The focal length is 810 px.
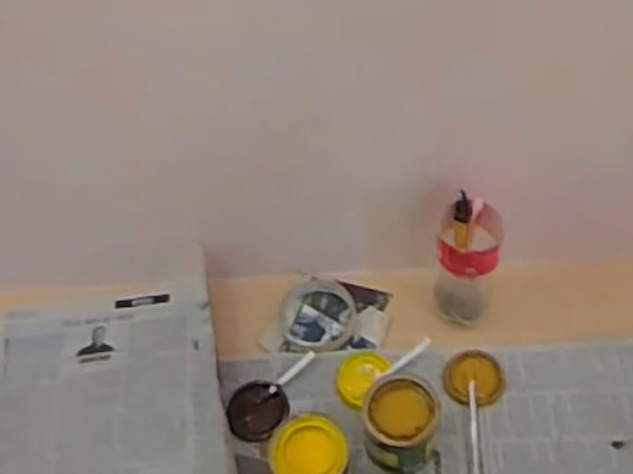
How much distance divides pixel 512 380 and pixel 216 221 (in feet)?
1.153

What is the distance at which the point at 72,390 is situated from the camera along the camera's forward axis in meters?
0.878

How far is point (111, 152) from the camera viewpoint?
777mm

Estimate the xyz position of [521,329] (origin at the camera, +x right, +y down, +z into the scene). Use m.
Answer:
(0.223, 0.101, 0.870)

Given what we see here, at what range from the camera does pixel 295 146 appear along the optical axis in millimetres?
805

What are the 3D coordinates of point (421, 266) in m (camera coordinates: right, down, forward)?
(0.115, 0.032, 0.881)

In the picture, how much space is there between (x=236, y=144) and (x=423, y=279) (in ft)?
0.844

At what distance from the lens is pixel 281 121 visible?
0.781 metres

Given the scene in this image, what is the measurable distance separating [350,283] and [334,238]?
5.8 cm

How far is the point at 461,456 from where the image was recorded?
79.4 cm

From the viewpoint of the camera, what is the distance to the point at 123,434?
84.7 cm

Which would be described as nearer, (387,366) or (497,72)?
(497,72)

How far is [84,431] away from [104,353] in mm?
88

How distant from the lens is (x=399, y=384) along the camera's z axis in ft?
2.526

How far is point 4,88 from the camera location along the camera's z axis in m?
0.741

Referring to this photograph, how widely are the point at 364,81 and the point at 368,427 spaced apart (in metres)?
0.322

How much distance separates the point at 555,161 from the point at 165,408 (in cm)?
47.1

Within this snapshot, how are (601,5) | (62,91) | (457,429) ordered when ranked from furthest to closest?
(457,429)
(62,91)
(601,5)

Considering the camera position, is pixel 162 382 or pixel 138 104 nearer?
pixel 138 104

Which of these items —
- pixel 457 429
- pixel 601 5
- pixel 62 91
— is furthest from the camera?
pixel 457 429

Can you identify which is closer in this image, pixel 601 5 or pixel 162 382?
pixel 601 5

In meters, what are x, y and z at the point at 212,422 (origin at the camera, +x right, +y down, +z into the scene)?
(-0.101, 0.181, 0.806)

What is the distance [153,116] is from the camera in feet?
2.460
